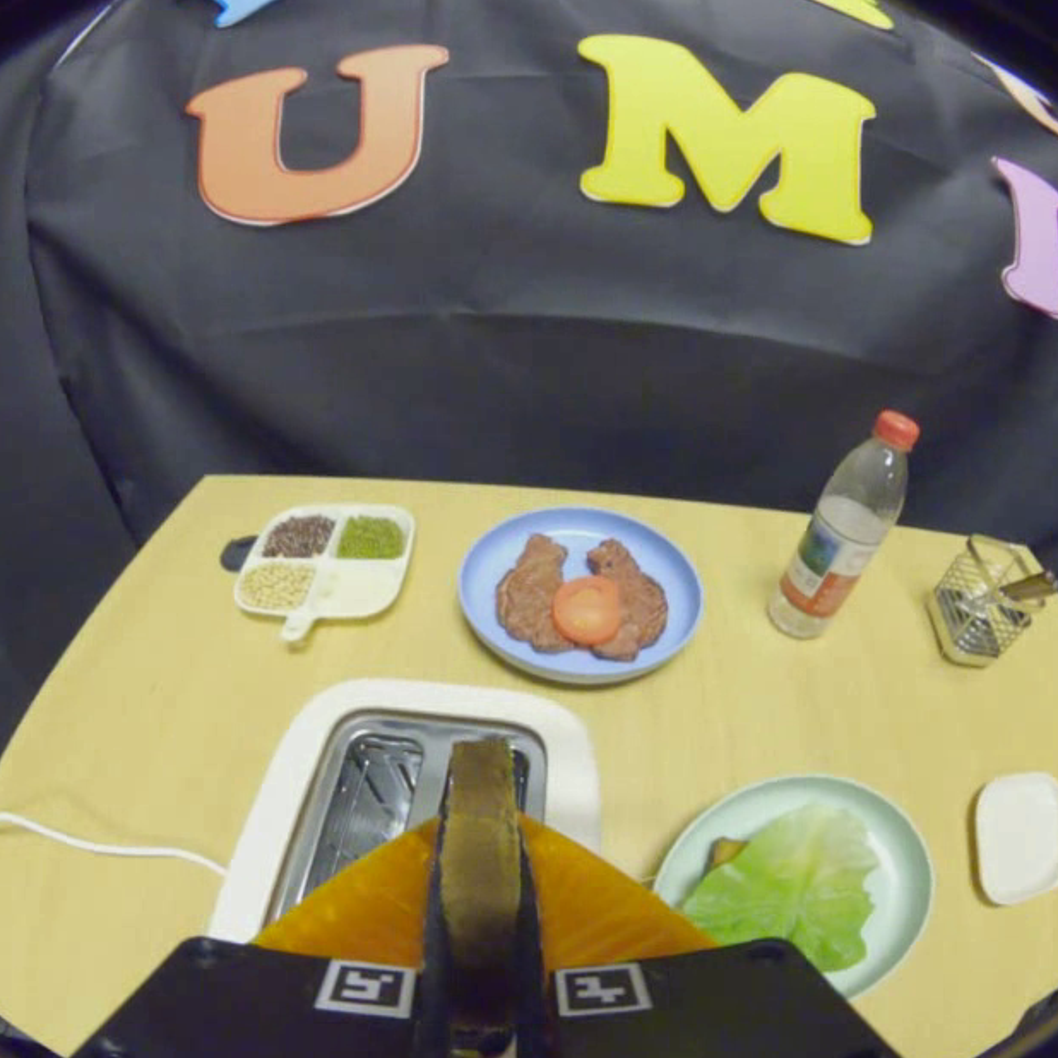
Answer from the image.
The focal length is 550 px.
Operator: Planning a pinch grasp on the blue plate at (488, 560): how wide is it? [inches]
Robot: roughly 8.2 inches
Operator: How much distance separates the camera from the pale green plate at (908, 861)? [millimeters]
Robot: Roughly 239 millimeters.
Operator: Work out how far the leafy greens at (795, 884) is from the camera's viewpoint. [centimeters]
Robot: Looks like 23.6 centimeters.
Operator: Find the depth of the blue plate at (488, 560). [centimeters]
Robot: Its depth is about 48.7 centimeters.
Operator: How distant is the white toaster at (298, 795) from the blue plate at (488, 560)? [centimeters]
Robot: approx 34.1 centimeters
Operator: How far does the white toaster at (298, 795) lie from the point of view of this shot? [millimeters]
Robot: Somewhere near 169 millimeters.
